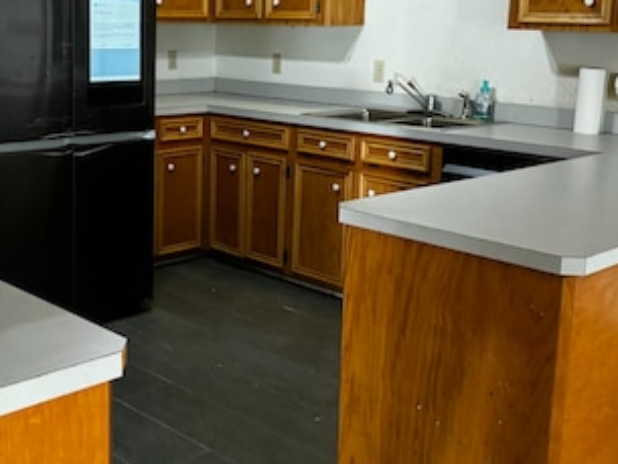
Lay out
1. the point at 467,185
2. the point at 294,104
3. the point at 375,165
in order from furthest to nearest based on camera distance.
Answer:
1. the point at 294,104
2. the point at 375,165
3. the point at 467,185

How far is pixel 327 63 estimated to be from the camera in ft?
15.7

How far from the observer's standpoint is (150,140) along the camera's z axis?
375 centimetres

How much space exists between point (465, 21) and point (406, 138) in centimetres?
81

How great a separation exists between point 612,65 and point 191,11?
213 centimetres

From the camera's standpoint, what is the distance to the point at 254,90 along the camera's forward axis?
5.15 meters

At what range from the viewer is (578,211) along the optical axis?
224 cm

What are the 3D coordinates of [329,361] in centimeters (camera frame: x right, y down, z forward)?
(7, 49, 350)

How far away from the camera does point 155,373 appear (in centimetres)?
326

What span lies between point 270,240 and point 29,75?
5.32 feet

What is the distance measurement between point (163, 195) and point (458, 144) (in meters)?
1.60

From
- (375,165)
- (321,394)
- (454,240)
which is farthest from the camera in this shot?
(375,165)

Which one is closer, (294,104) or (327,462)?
(327,462)

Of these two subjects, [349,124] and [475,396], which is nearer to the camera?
[475,396]

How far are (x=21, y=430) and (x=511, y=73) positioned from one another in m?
3.41

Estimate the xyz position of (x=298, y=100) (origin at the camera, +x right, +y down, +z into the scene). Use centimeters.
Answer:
(-6, -73, 490)

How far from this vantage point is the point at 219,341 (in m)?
3.63

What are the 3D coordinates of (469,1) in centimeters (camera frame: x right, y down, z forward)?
(74, -108, 420)

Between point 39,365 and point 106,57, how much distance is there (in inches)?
103

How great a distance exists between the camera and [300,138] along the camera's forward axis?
13.8 ft

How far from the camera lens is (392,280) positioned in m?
2.17

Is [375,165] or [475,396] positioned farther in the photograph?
[375,165]

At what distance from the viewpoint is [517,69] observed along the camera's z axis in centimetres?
407
